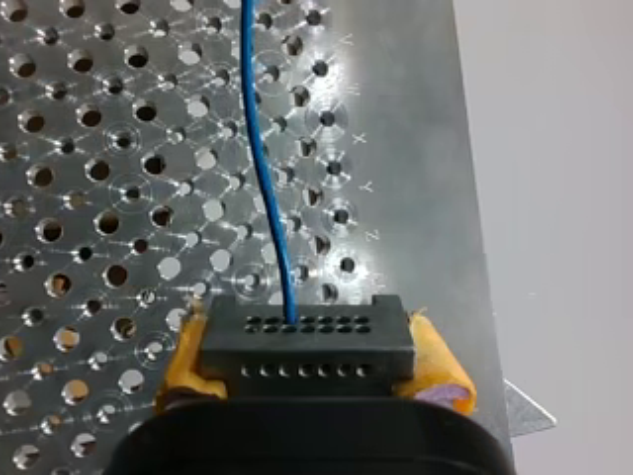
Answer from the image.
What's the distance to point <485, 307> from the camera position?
10.2 inches
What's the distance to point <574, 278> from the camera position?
11.3 inches
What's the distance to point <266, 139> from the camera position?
9.3 inches
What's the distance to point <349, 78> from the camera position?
9.7 inches
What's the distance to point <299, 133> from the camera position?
9.4 inches
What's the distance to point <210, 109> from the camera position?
9.1 inches
